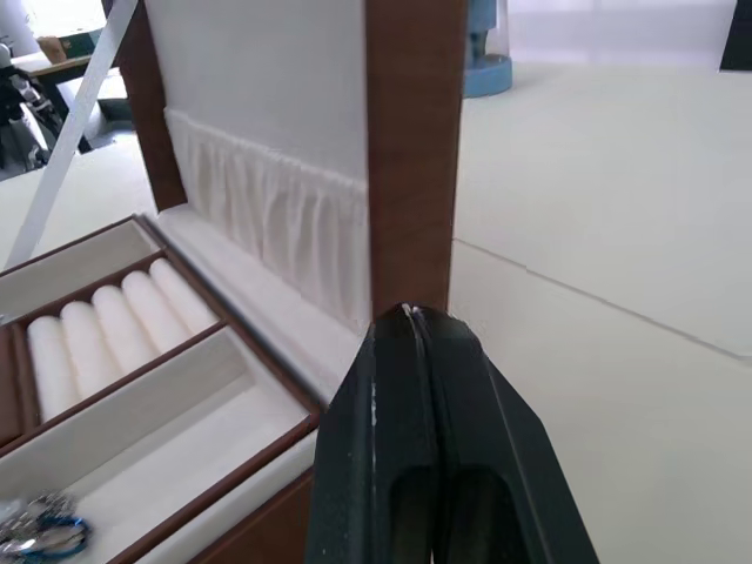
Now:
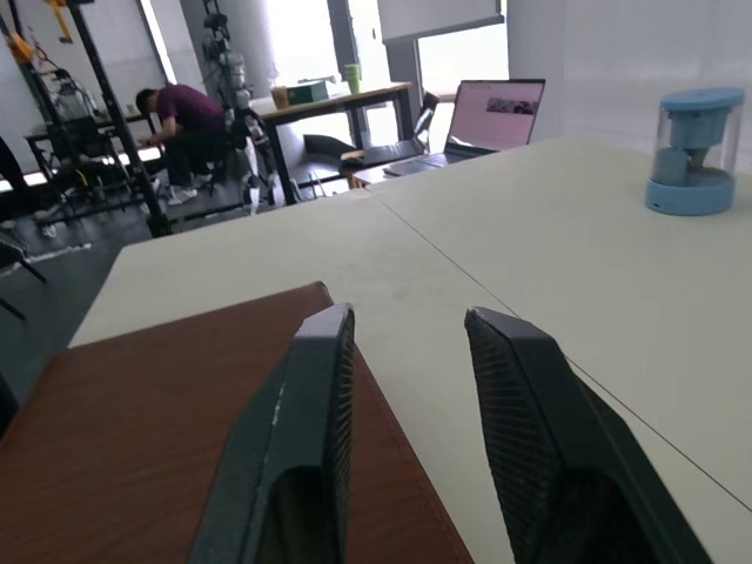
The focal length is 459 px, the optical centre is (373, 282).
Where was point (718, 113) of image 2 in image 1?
out of view
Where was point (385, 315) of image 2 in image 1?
hidden
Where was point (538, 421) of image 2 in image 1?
on the gripper
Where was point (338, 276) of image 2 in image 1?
hidden
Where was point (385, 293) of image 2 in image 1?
hidden
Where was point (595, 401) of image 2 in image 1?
on the gripper
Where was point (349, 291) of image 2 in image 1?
hidden
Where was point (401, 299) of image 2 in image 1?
hidden
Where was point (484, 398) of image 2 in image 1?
on the gripper
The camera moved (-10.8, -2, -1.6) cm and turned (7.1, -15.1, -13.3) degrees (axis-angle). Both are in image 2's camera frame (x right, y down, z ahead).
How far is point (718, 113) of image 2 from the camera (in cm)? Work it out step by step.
Same point in image 1: out of view, so can't triangulate
Depth by eye ≈ 44.0 cm
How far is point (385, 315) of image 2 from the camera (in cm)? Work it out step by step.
Same point in image 1: hidden, so can't triangulate
Depth by eye ≈ 40.6 cm
